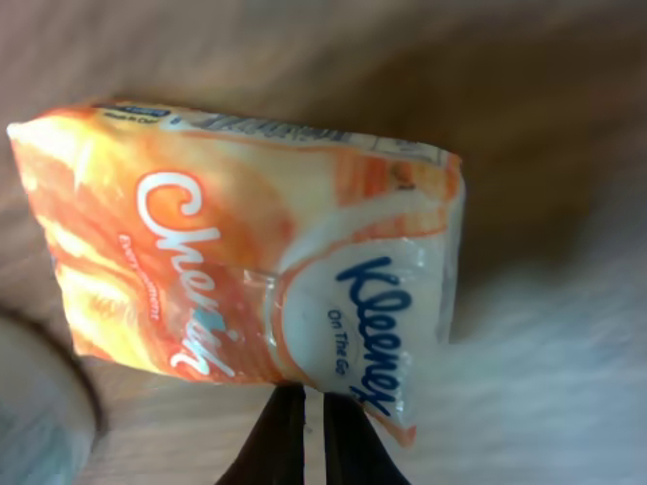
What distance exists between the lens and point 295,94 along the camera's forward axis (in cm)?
8.2

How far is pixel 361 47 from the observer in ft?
0.249

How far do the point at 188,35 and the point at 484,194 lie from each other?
0.209 ft

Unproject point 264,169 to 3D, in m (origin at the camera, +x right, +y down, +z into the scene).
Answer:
(-0.009, -0.012, 0.070)

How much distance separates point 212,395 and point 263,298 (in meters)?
0.059

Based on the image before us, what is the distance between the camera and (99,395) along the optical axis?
0.138m

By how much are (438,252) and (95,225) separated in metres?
0.063

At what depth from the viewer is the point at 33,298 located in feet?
0.421

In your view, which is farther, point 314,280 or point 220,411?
point 220,411

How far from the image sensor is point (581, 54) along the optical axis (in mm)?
67

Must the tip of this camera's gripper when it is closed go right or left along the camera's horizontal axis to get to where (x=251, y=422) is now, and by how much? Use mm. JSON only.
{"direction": "left", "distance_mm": 21}

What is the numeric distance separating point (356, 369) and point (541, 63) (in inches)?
2.33

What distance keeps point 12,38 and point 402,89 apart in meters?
0.086

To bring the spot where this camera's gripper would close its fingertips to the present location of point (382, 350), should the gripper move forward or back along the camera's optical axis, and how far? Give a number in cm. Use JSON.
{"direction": "back", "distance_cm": 2.0}

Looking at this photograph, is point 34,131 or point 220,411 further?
point 220,411

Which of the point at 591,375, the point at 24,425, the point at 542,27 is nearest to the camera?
the point at 542,27

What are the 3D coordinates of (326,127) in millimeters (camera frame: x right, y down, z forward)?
(1, -22, 83)

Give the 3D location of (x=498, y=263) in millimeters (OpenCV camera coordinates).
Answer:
(34, 4, 84)

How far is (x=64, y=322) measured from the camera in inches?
5.05

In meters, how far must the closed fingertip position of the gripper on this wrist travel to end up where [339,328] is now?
0.028

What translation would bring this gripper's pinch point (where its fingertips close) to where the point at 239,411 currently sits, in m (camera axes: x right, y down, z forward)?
(-0.024, 0.013, 0.027)

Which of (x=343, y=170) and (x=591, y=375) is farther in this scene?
(x=591, y=375)

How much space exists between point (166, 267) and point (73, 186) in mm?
23

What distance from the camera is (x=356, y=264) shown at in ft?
0.230

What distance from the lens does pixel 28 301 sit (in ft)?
0.424

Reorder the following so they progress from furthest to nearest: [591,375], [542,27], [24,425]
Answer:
[24,425] > [591,375] > [542,27]

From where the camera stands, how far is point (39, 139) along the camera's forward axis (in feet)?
0.265
